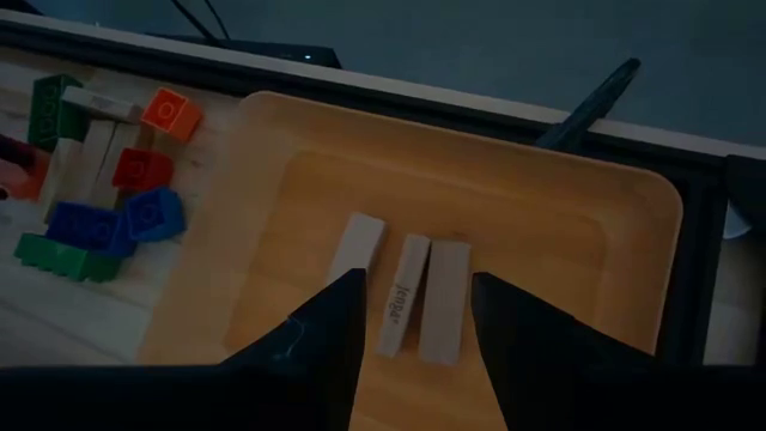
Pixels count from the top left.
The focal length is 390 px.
required jaw opening for the tan wooden block at pixel <439, 327>: 0.025 m
the yellow-orange block at pixel <171, 114> est. width: 0.039 m
d(the tan wooden block at pixel <439, 327>, the yellow-orange block at pixel <171, 114>): 0.264 m
